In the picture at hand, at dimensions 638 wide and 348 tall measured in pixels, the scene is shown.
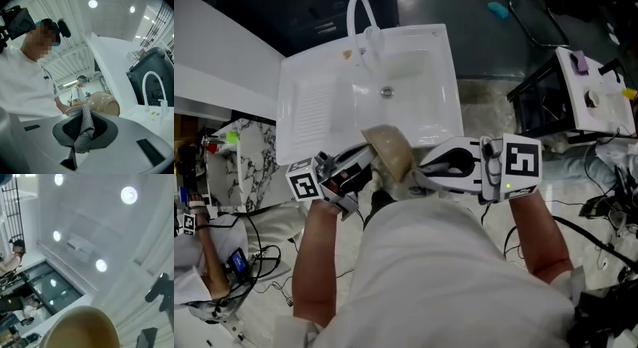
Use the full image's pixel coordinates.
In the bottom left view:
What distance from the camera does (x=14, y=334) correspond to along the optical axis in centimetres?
281.2

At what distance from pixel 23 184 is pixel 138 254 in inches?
197.08

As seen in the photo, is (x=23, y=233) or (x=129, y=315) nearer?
(x=129, y=315)

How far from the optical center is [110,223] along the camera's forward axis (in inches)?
158.54

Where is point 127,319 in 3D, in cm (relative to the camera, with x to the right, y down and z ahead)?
(85.0, 106.8, 230.8)

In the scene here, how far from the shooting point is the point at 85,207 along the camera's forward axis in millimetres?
4379

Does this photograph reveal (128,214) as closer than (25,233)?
Yes

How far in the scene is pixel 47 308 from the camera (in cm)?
438.2

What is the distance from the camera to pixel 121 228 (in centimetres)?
385.9

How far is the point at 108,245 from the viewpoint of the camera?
4304 mm

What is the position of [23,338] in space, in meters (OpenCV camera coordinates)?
(-1.663, 2.168, 2.634)

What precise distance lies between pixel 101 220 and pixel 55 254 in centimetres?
279.9

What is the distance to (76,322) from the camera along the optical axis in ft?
0.434

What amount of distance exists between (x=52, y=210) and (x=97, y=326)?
5.778 metres

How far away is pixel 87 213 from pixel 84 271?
223.9 centimetres

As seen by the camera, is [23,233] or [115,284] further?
[23,233]

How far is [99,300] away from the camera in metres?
2.463
